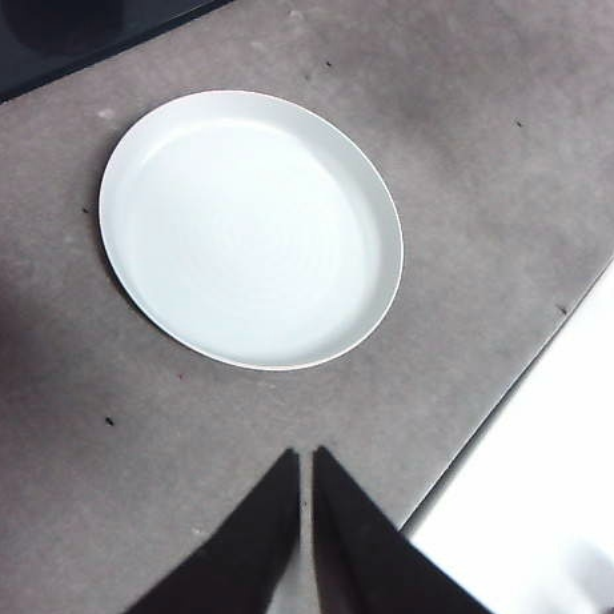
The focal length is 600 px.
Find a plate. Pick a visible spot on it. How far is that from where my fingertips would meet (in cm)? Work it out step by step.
Where the fingertips would meet: at (311, 465), depth ~ 12.3 cm
Plate: at (251, 227), depth ~ 37.5 cm
Forward = object depth - fingertip depth = 37.5 - 12.3 = 25.2 cm
Right of the fingertips ~ -3.6 cm
Down from the fingertips ~ -8.8 cm
Distance = sqrt(forward**2 + right**2 + down**2) = sqrt(25.2**2 + (-3.6)**2 + (-8.8)**2) = 26.9 cm
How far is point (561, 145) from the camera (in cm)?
50.4
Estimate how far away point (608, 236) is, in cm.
48.5
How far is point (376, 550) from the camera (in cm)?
8.2
